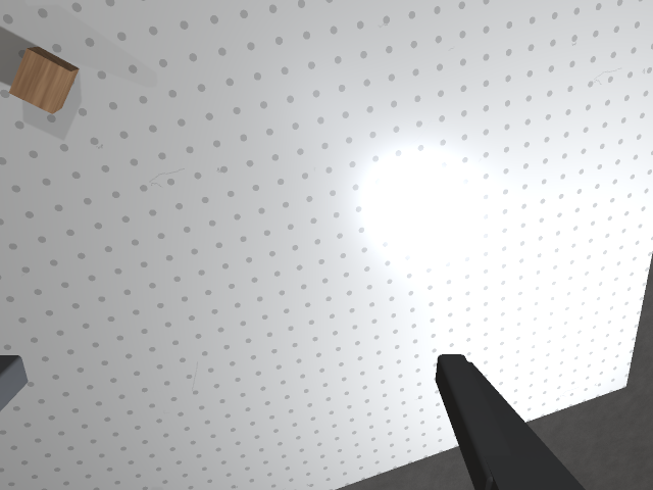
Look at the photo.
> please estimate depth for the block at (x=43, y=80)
Roughly 27.2 cm from the viewpoint.
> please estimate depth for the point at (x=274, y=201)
Roughly 36.5 cm from the viewpoint.
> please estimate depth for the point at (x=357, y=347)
Roughly 45.0 cm from the viewpoint.
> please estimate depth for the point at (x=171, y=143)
Roughly 32.7 cm from the viewpoint.
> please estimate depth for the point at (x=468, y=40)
Roughly 35.0 cm from the viewpoint.
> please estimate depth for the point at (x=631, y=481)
Roughly 204.5 cm from the viewpoint.
